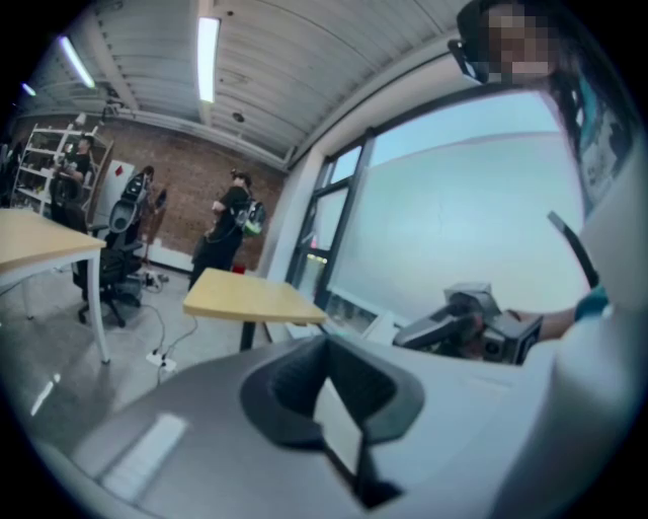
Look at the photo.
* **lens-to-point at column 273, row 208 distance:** 10.2 ft
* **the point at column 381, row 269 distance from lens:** 3.5 ft
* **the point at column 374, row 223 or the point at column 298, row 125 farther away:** the point at column 298, row 125
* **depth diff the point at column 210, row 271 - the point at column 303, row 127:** -3.9 ft
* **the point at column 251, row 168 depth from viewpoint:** 8.9 ft
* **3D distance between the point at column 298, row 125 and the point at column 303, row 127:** 0.3 ft
